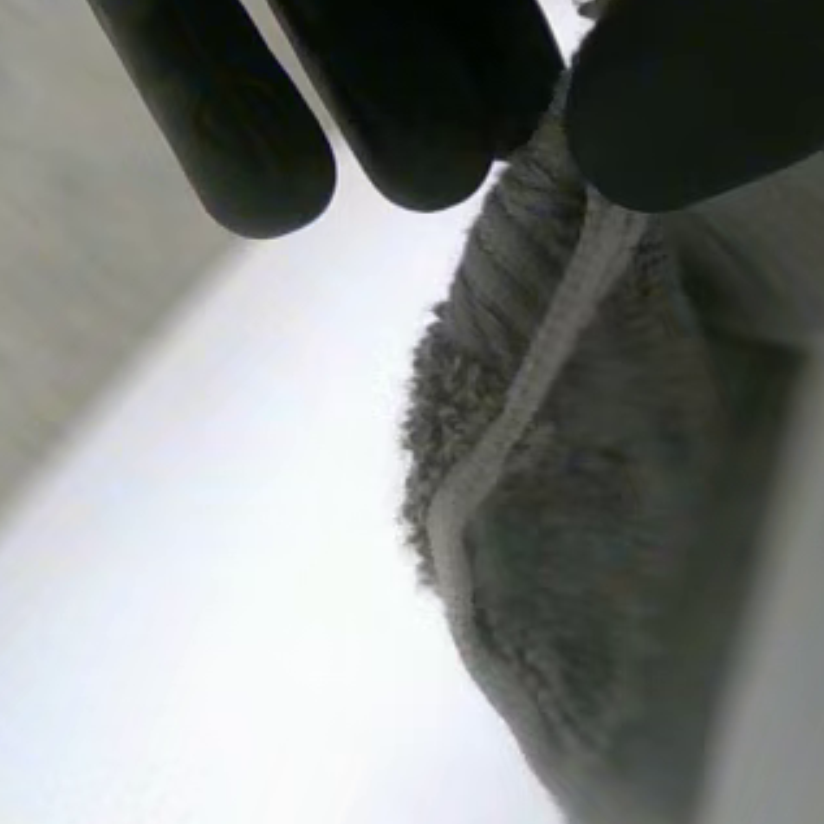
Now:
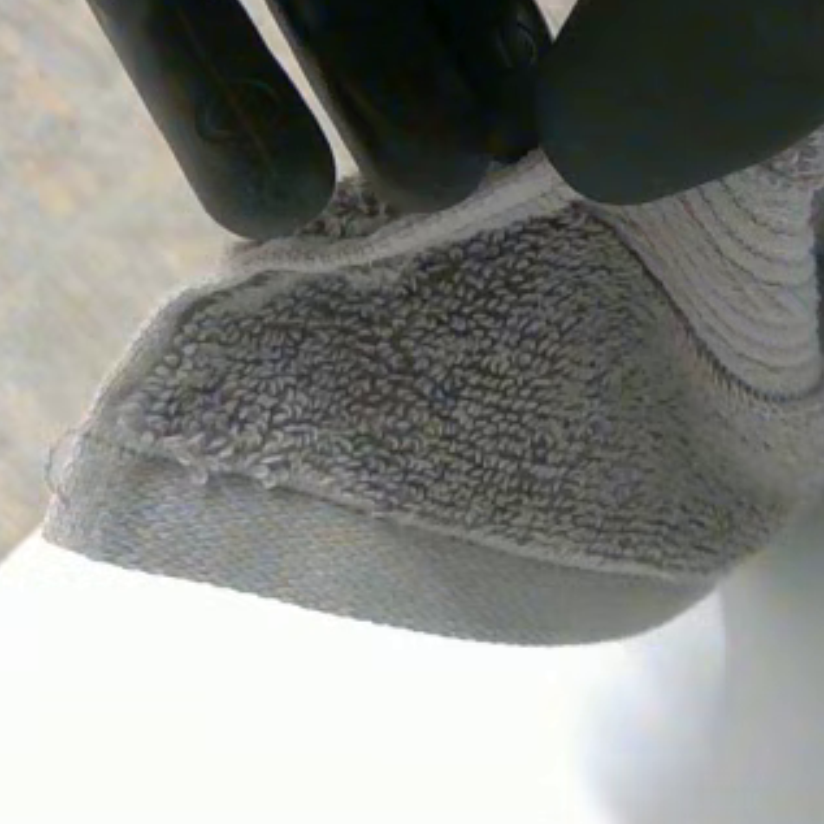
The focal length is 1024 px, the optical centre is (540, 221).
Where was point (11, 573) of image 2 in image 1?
out of view
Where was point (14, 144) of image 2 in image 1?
out of view
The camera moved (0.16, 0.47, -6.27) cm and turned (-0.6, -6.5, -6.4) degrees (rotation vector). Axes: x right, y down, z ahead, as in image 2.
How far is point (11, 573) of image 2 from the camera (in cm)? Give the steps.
In image 1: out of view, so can't triangulate
Depth ≈ 62.3 cm
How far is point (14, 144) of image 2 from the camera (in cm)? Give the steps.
In image 1: out of view, so can't triangulate
Depth ≈ 61.6 cm
